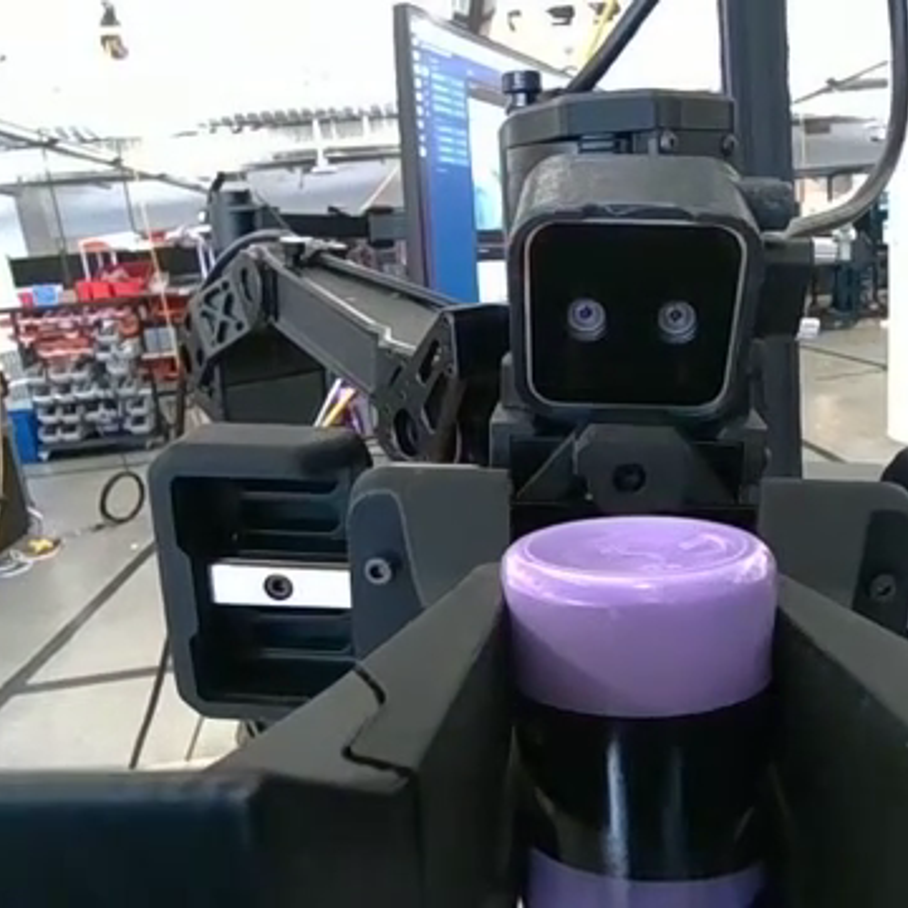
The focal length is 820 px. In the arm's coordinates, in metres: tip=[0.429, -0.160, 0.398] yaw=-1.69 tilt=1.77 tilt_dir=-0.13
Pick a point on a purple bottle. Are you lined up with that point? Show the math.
Purple bottle: at (639, 593)
Where the gripper would land if it went straight down: (635, 604)
Error right in the picture ≈ -0.002 m
Error up in the picture ≈ -0.024 m
Picture right, in the arm's axes = (cos(yaw), sin(yaw)) = (cos(-1.69), sin(-1.69)) = (-0.119, -0.993)
Picture up, in the arm's axes = (-sin(yaw), cos(yaw)) = (0.993, -0.119)
Move = error right × picture right + error up × picture up = -0.002 × (-0.119, -0.993) + (-0.024) × (0.993, -0.119) = (-0.024, 0.005) m
New position = tip + move = (0.429, -0.160) + (-0.024, 0.005) = (0.405, -0.155) m
Distance to move = √((-0.024)² + 0.005²) = 0.025 m
Lined up (within 0.02 m)? 0.025 ≥ 0.02, so no
